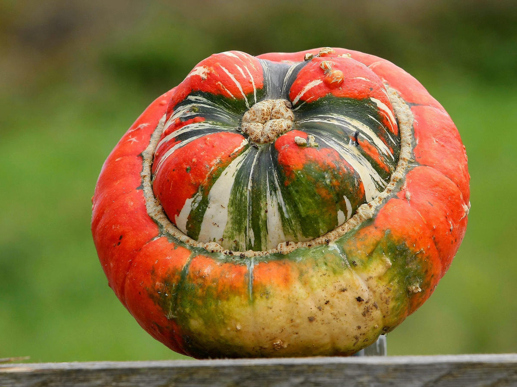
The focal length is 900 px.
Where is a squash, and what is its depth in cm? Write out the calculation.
Position in the image: (282, 204)
Endpoints: (99, 253), (466, 158)
Span in pixels = √((466 - 99)² + (253 - 158)²) = 379 px
Physical span ≈ 21.0 cm
Distance = focal length × physical span / span in pixels = 900 × 21.0 / 379 = 49.9 cm
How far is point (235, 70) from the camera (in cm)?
52.4
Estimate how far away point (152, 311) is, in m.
0.492
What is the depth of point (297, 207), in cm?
48.5
